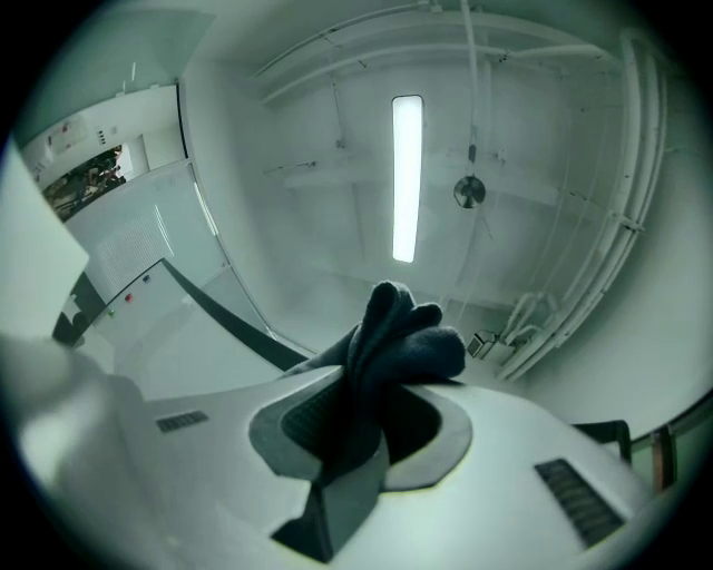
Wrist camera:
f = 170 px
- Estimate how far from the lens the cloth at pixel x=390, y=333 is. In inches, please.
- 3.5in
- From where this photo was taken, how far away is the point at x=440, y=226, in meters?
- 1.813m
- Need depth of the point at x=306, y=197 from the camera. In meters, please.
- 2.282m
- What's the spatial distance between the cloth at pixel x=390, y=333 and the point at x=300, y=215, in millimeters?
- 2908mm
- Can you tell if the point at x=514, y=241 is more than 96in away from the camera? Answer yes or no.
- No
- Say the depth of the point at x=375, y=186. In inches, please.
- 71.9in
